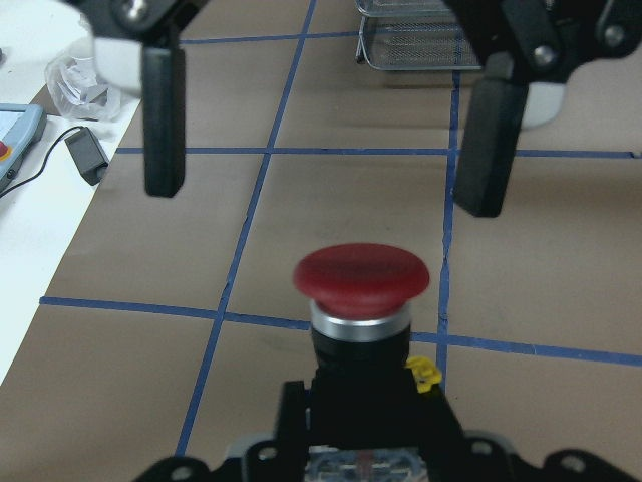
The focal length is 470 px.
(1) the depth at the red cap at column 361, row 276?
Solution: About 12.6 cm.
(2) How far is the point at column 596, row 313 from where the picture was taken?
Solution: About 44.2 cm.
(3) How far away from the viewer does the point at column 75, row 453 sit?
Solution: About 46.5 cm.
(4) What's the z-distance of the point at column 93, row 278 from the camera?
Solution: About 57.1 cm.
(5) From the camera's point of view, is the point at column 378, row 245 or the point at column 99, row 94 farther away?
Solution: The point at column 99, row 94.
